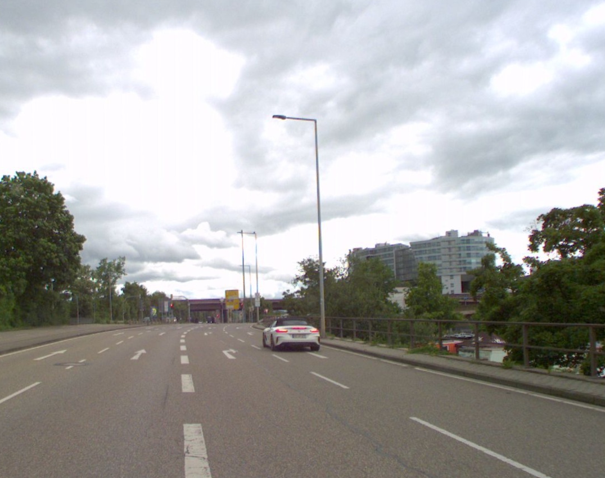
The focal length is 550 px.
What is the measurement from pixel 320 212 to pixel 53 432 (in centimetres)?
2303

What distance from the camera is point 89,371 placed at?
13181 mm

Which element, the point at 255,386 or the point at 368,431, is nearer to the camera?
the point at 368,431

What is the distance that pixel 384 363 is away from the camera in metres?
16.5

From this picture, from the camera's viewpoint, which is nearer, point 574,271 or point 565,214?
point 574,271

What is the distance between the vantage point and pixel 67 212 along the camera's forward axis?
54.2 m

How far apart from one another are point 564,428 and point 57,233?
2173 inches

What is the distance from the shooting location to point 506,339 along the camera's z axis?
576 inches

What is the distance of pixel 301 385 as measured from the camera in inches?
439

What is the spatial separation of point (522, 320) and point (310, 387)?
20.1ft

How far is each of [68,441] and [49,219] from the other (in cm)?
5523

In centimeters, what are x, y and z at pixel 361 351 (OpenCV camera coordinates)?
(198, 408, 2032)

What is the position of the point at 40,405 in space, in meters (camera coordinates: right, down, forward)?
(-4.34, 2.68, 8.14)

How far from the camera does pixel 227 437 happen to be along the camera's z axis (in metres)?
6.31

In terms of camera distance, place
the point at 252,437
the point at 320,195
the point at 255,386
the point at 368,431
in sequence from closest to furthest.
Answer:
1. the point at 252,437
2. the point at 368,431
3. the point at 255,386
4. the point at 320,195

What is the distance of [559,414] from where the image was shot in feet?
27.9

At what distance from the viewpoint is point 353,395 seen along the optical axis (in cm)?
990

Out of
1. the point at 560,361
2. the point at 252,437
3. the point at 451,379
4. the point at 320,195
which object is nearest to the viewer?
the point at 252,437

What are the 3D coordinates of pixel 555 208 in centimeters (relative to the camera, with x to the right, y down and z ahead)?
(674, -69, 1687)

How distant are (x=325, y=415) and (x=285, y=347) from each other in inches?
522

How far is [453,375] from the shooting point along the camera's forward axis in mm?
13468

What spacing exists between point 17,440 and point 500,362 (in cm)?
1152

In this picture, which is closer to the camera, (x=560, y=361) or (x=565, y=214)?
(x=560, y=361)
